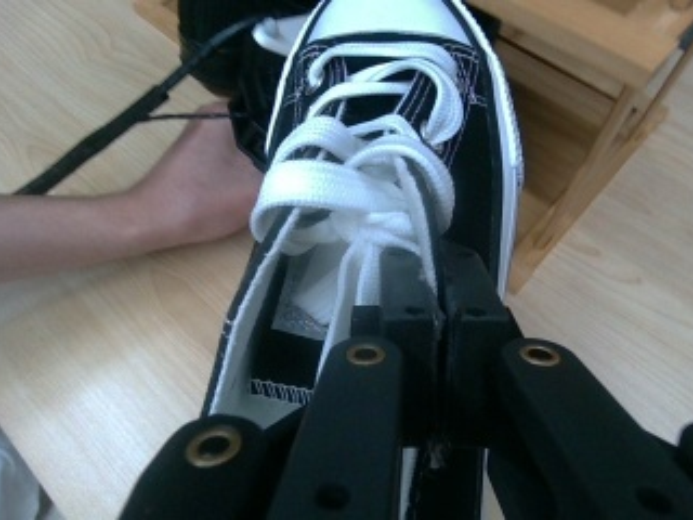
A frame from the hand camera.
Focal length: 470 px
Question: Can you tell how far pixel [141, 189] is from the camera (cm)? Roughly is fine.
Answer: Roughly 30 cm from the viewpoint.

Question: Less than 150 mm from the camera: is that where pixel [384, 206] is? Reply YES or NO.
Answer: YES.

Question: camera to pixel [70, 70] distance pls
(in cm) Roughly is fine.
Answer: Its depth is about 46 cm.

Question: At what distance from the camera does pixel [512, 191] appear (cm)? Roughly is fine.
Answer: Around 13 cm.

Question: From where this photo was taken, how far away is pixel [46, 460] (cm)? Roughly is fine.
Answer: Roughly 29 cm from the viewpoint.

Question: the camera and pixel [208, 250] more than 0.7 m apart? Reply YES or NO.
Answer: NO.

